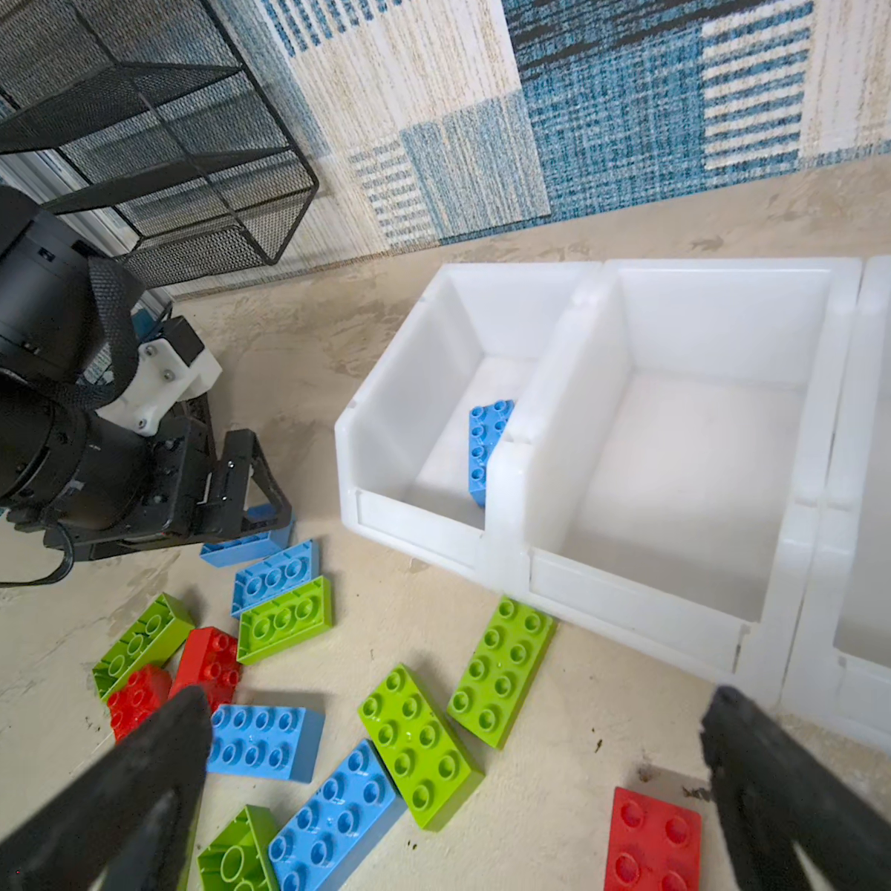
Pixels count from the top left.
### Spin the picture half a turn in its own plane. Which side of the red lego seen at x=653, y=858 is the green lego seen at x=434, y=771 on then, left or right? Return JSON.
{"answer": "right"}

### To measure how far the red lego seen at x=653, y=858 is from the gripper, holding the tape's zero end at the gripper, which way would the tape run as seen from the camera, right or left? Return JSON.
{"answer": "right"}

